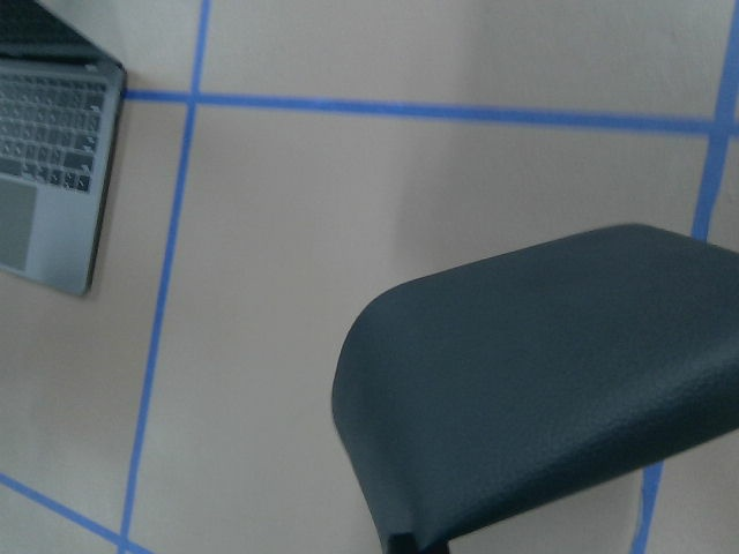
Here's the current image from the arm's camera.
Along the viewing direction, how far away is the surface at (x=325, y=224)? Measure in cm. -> Around 40.6 cm.
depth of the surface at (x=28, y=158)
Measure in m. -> Around 0.532 m.
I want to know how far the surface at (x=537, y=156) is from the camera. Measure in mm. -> Around 346 mm.
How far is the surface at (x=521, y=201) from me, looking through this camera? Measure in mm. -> Around 350 mm.
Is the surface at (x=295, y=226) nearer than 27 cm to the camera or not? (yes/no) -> No.
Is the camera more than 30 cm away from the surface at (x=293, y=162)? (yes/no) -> Yes.
